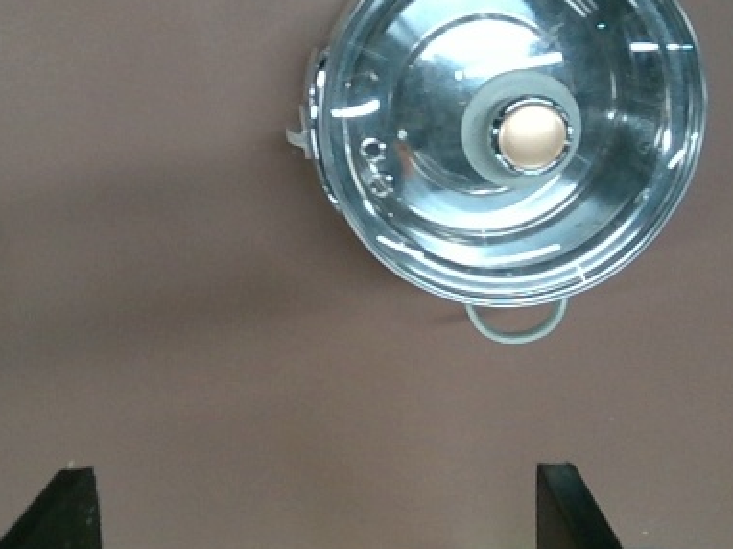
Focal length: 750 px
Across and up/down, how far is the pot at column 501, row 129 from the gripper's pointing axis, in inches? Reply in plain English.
Aligning the claw with the pot at column 501, row 129 in the tool frame takes 3.5 in to the right and 2.9 in up.
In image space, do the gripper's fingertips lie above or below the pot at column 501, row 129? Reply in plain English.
In the photo, the gripper's fingertips are below the pot at column 501, row 129.
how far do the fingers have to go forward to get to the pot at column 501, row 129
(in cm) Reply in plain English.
The remaining forward travel before the fingers are even with the pot at column 501, row 129 is 25.8 cm.
